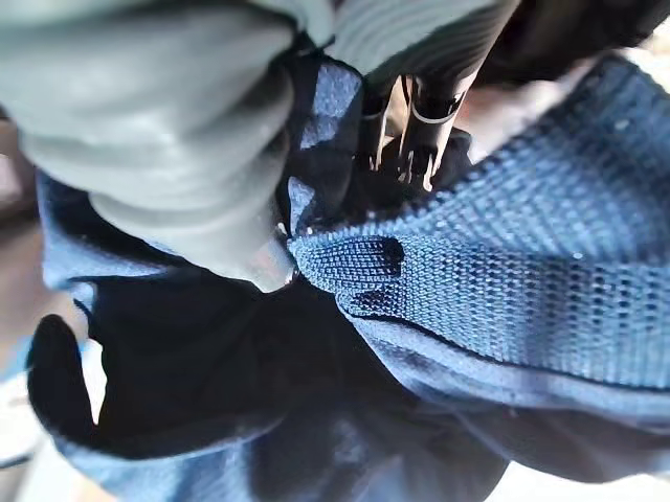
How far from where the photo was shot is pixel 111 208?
0.230 ft

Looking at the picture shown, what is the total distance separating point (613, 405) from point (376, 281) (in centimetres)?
4.6

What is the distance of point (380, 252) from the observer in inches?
2.78

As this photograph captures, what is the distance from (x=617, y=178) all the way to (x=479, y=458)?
128 mm

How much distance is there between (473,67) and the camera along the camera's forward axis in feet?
0.254

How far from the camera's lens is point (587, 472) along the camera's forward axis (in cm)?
7.6

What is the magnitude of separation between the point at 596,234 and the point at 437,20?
0.047 meters

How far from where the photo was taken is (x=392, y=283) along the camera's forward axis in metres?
0.072

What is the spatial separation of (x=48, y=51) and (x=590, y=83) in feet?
0.223

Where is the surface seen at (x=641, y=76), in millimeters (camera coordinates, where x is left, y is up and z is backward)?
(-38, 22, -38)

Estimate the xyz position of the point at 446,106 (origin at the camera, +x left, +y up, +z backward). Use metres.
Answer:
(-0.036, 0.046, -0.095)

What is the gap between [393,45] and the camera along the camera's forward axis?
67 mm

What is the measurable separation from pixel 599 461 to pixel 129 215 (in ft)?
0.382

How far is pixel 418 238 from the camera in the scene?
0.205 ft

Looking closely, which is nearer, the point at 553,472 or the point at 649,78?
the point at 649,78

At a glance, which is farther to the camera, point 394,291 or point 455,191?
point 394,291

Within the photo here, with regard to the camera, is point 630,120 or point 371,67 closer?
point 630,120

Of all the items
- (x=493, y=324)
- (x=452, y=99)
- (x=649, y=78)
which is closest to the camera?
(x=649, y=78)

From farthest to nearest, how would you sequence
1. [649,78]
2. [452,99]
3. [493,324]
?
1. [452,99]
2. [493,324]
3. [649,78]

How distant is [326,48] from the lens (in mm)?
66

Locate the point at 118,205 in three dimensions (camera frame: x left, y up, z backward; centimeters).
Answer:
(4.1, 1.3, -6.9)

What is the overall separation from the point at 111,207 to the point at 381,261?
0.191 feet

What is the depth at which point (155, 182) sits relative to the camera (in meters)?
0.061
